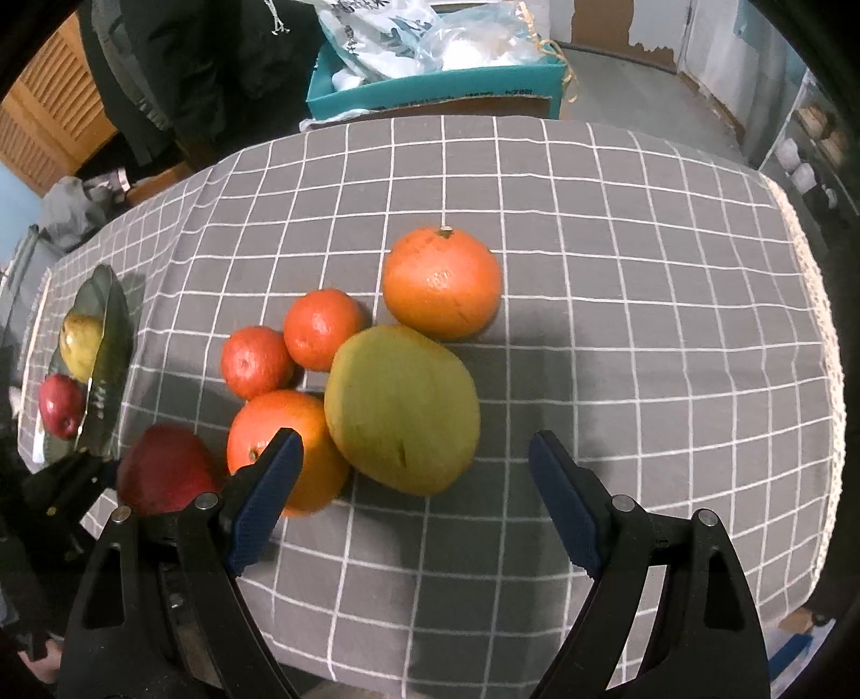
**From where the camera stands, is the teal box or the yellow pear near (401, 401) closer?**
the yellow pear

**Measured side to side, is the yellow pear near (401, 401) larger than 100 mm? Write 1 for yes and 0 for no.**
0

